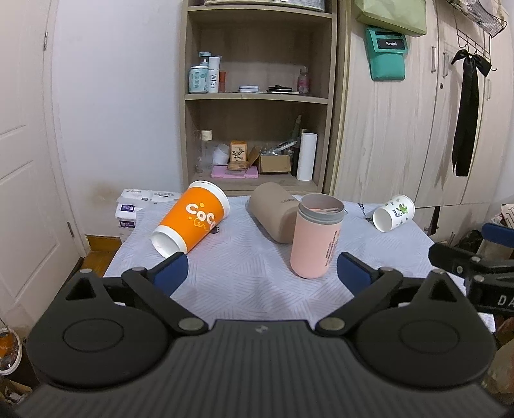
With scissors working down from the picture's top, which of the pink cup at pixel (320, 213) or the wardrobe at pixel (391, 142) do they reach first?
the wardrobe
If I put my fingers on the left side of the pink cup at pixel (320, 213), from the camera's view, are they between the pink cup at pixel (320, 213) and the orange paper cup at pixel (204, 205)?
yes
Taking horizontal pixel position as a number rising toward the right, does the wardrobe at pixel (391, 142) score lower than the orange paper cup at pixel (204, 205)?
no
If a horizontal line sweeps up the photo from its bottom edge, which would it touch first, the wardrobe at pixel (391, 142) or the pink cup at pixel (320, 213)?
the pink cup
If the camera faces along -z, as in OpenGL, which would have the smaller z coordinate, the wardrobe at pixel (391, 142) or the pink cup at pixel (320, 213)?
the wardrobe
